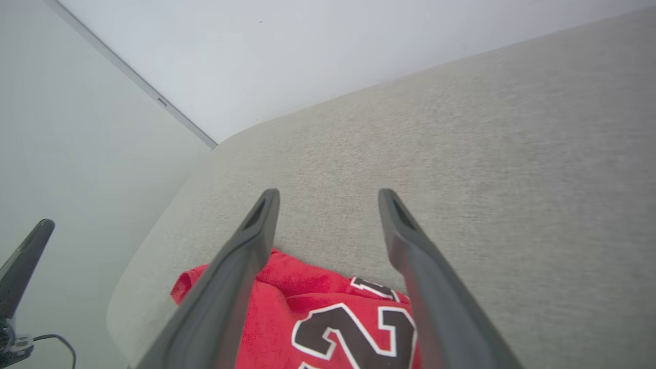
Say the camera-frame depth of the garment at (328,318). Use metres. 0.171 metres
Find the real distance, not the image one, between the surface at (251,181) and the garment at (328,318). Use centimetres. 28.5 centimetres
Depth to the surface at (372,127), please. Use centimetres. 32.5 centimetres
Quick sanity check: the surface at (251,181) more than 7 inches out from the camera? yes
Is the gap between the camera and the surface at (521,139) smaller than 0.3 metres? yes
